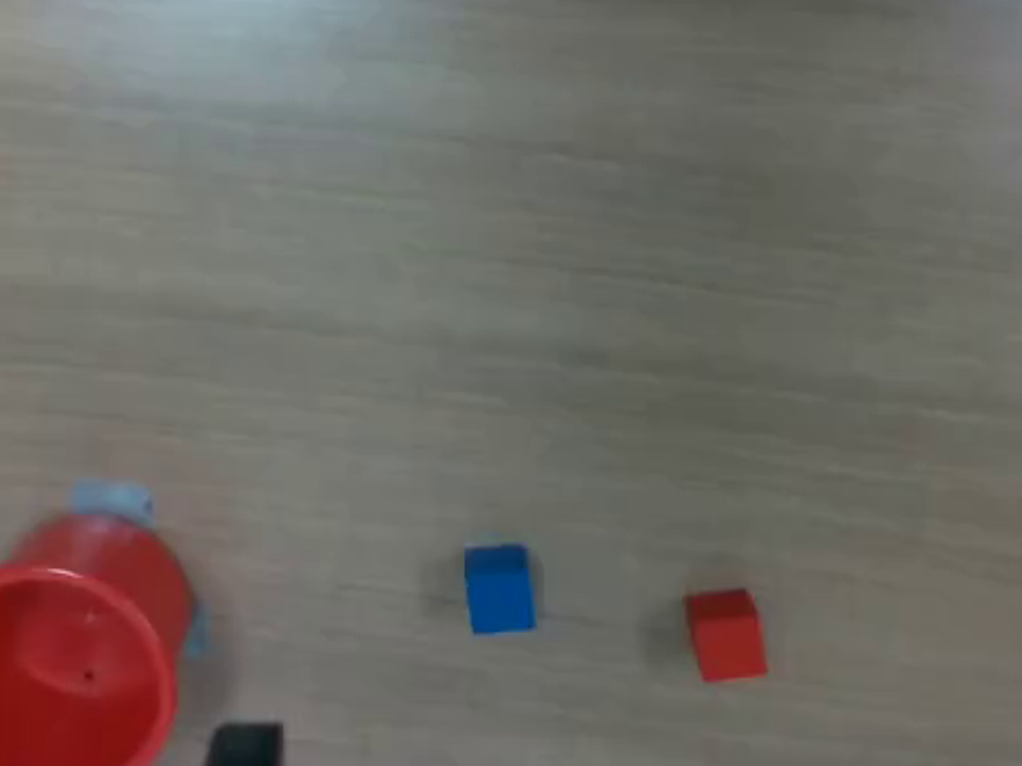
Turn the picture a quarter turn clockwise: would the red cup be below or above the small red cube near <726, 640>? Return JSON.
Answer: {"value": "above"}
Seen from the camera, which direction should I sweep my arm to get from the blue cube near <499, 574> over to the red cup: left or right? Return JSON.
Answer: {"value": "left"}
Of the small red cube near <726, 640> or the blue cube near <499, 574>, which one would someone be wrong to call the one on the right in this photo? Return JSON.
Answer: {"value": "the blue cube"}
